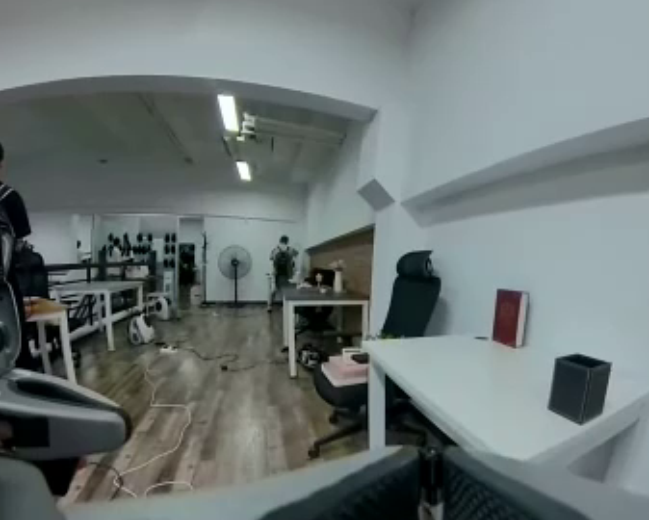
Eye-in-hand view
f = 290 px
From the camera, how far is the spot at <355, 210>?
about 3.13 m

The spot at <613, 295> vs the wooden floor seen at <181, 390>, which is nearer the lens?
the spot at <613, 295>

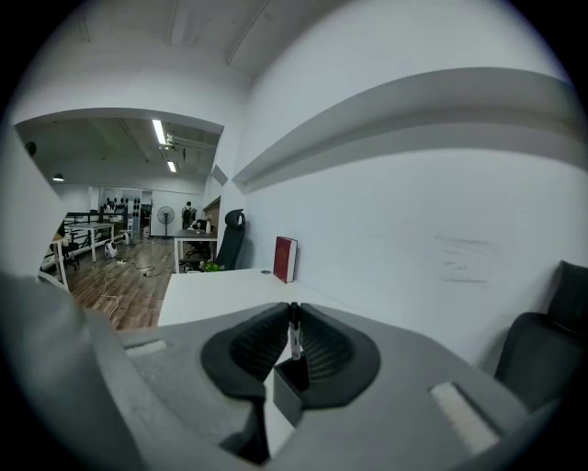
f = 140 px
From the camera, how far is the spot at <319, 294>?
about 0.58 m

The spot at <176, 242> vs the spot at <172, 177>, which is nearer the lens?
the spot at <176, 242>

